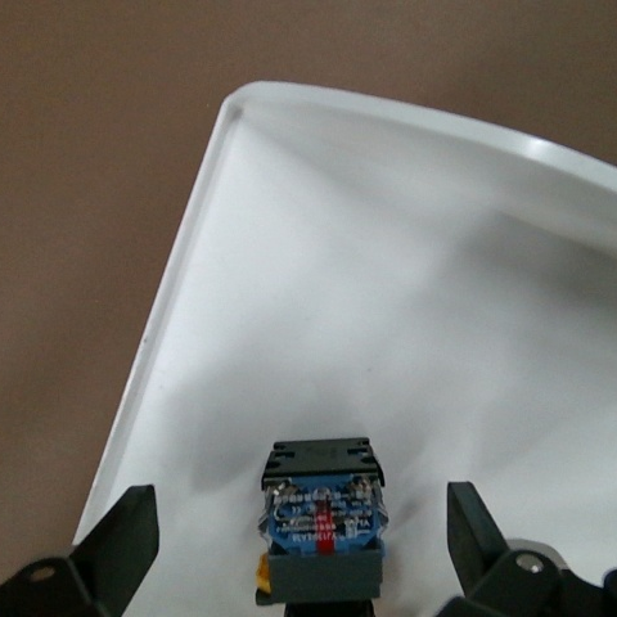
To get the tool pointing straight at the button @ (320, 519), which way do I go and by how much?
Right: 0.6cm, down: 0.2cm
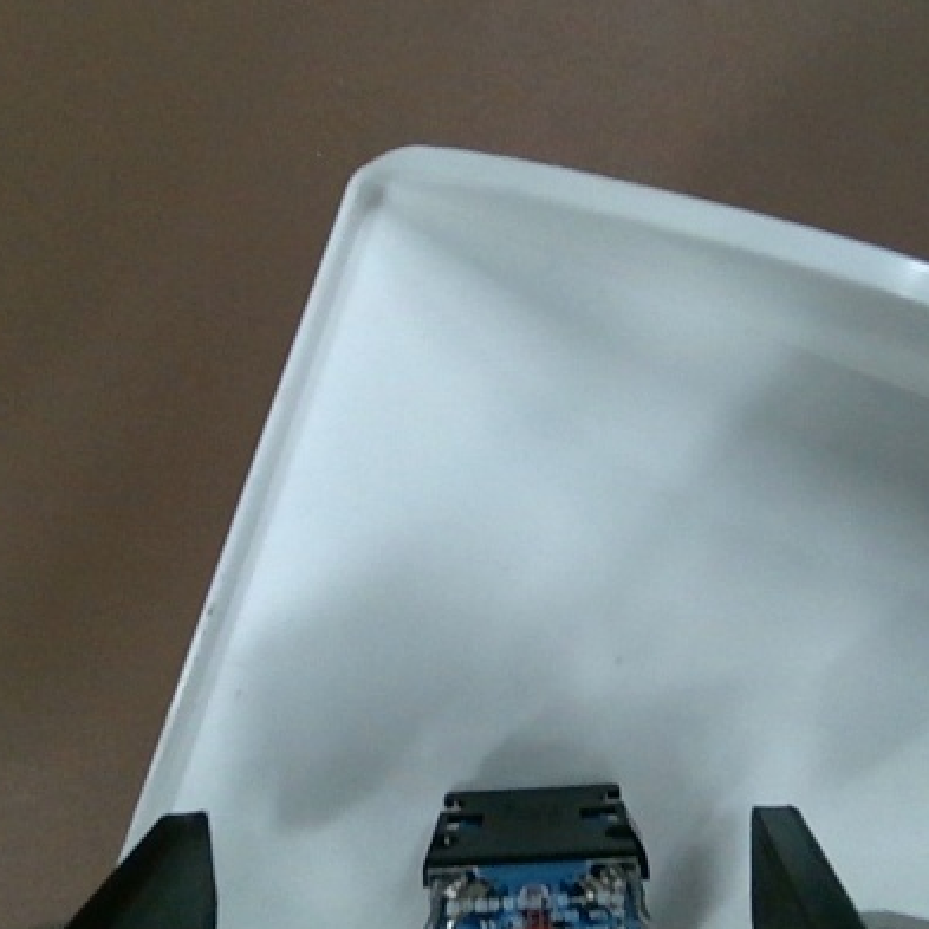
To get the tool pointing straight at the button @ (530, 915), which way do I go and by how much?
Right: 0.9cm, down: 0.9cm
